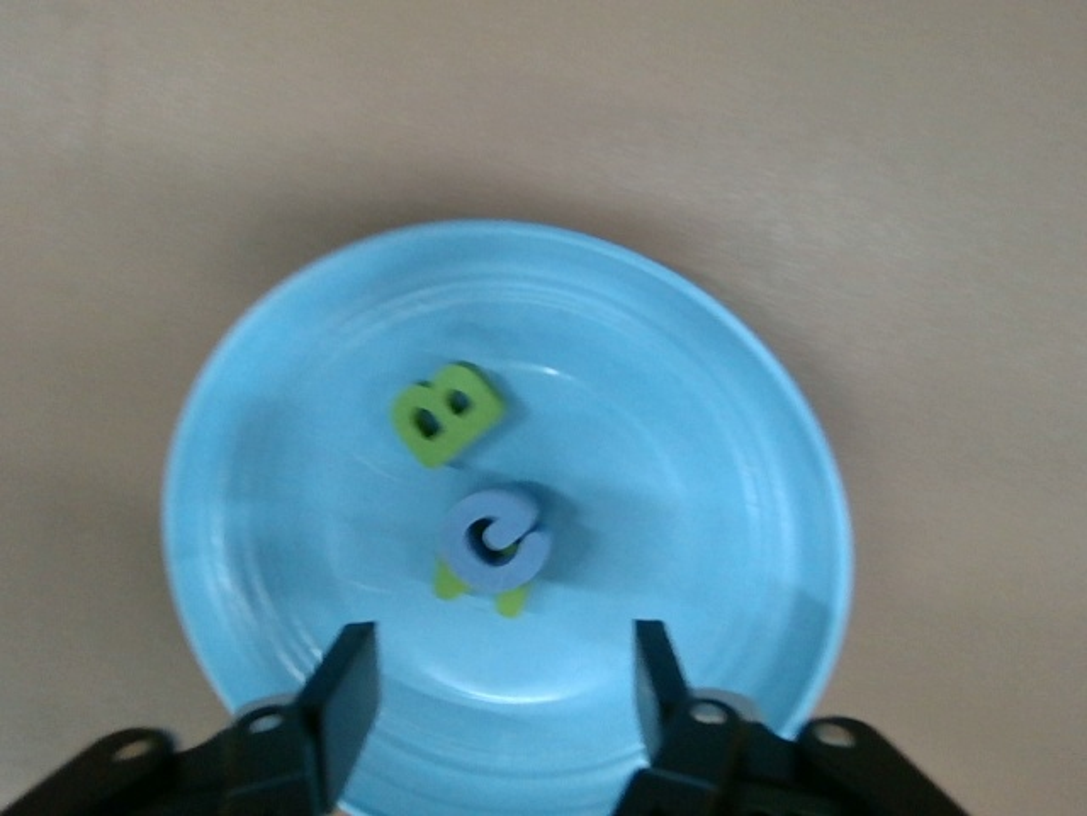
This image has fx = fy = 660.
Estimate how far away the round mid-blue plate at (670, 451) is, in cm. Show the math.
Real size ≈ 19.3 cm
Opposite edges: (165, 518), (846, 518)
Size in pixels = 846 - 165 = 681 px
Distance = focal length * real size / size in pixels = 660 * 19.3 / 681 = 18.7 cm
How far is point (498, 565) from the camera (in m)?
0.193
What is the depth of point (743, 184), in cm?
18.0
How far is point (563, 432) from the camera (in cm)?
19.2
